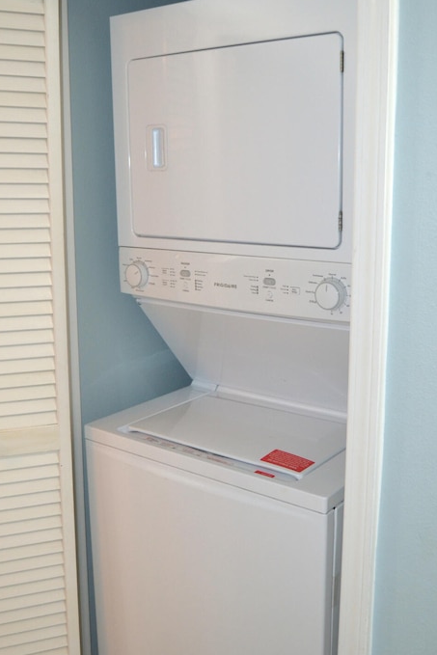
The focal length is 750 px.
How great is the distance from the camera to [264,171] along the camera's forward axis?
1.66 m

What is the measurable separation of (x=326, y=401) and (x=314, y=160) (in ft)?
2.22

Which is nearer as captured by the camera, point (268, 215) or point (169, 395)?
point (268, 215)

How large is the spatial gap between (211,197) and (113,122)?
496 millimetres

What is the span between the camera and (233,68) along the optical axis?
1.67 metres

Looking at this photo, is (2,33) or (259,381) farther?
(259,381)

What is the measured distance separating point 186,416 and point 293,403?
0.29 metres

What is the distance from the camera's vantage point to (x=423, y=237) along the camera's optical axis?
1257 millimetres

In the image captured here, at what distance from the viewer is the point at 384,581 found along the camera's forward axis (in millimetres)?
1418

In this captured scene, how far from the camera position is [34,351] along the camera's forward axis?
6.29 ft

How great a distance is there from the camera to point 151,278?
1977 millimetres

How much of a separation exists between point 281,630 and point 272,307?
28.3 inches

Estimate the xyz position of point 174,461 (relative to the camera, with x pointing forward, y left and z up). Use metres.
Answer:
(1.83, 0.11, -0.32)

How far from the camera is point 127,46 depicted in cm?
189

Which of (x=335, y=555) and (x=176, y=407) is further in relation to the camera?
(x=176, y=407)

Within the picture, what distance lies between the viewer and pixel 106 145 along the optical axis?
212cm

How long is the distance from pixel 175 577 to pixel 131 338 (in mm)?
713

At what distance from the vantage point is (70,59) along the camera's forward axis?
6.56ft

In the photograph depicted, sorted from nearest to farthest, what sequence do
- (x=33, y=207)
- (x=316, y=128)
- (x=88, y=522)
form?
(x=316, y=128) < (x=33, y=207) < (x=88, y=522)

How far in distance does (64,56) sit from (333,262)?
3.14ft

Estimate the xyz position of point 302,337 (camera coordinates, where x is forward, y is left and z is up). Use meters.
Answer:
(1.81, -0.20, -0.02)

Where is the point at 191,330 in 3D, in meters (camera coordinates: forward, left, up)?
(2.09, 0.08, -0.01)

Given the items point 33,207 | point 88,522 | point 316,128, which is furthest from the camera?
point 88,522
